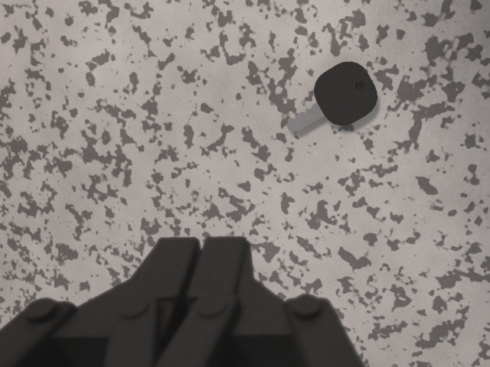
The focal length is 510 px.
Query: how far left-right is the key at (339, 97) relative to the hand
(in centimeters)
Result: right 3.2 centimeters
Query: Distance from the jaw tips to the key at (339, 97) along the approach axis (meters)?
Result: 0.139 meters
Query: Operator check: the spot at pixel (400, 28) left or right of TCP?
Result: right
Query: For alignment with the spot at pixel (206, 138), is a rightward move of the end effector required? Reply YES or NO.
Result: NO
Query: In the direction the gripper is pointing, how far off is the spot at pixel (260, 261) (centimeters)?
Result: 12.8 centimeters
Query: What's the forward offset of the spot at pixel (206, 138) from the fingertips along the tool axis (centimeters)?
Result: 15.1 centimeters
